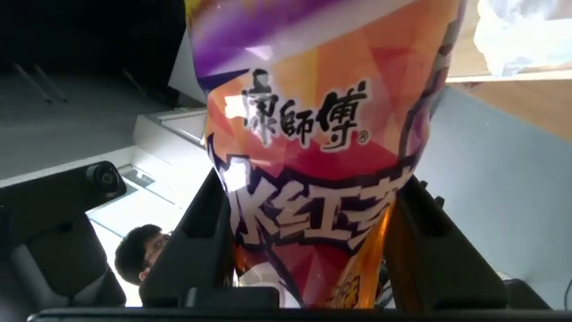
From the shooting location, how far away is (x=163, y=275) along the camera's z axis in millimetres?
69

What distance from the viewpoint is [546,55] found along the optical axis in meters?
0.279

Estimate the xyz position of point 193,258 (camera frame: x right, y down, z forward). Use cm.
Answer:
(-2.3, 2.4, 7.3)

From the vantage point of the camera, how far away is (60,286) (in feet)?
0.501

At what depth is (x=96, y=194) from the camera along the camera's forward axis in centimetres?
17.7

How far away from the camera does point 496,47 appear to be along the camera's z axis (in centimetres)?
32.0

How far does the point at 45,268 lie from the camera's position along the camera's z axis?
0.149 meters

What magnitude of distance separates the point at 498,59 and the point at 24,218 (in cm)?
44.0

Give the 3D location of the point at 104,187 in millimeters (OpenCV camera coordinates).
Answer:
(-112, 17, 182)

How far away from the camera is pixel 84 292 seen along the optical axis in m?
0.165

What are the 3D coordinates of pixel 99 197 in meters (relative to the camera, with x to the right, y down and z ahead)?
(-0.112, 0.022, 0.178)

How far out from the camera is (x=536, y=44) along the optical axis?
27.4cm

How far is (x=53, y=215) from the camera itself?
0.153m
